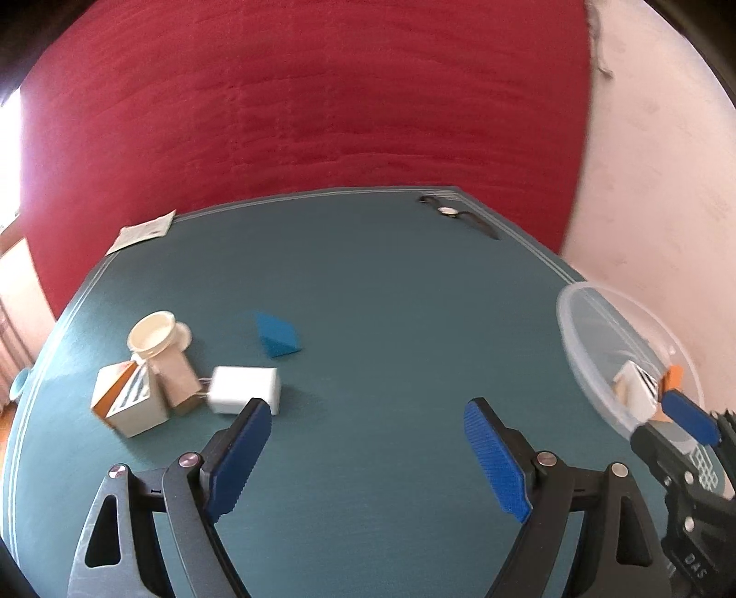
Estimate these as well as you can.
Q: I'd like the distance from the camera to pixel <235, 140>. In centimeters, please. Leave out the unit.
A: 43.2
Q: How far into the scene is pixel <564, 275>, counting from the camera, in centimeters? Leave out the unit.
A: 33.8
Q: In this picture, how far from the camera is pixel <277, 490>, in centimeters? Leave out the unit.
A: 14.0
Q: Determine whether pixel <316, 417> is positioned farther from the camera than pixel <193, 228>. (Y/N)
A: N
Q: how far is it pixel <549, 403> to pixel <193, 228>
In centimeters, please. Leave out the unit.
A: 55.3
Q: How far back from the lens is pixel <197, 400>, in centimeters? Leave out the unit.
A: 17.1
